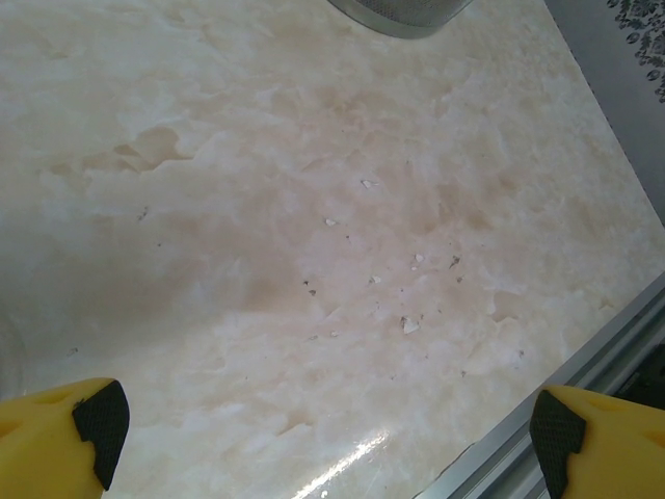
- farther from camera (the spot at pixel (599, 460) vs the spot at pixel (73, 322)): the spot at pixel (73, 322)
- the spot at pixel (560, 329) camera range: 384 mm
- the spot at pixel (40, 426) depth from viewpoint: 68 mm
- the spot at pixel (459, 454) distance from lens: 295 mm
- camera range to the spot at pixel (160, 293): 234 mm
